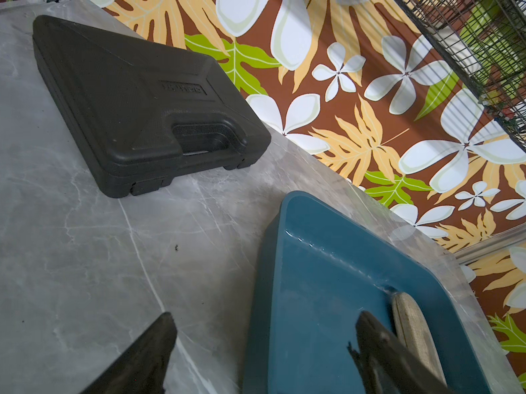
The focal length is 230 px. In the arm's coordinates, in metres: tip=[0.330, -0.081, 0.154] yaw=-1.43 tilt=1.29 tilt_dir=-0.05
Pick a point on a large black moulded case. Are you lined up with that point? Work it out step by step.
Large black moulded case: pixel (160, 119)
Spot straight below the gripper: (167, 374)
Error right in the image ≈ -0.083 m
Error up in the image ≈ 0.190 m
Image right, in the arm's axes = (cos(yaw), sin(yaw)) = (cos(-1.43), sin(-1.43)) = (0.140, -0.990)
Image up, in the arm's axes = (-sin(yaw), cos(yaw)) = (0.990, 0.140)
Move = error right × image right + error up × image up = -0.083 × (0.140, -0.990) + 0.190 × (0.990, 0.140) = (0.176, 0.109) m
Goal = tip + move = (0.330, -0.081) + (0.176, 0.109) = (0.506, 0.028) m
Distance to move = √(0.176² + 0.109²) = 0.207 m
Lined up (within 0.02 m)? 0.207 ≥ 0.02, so no
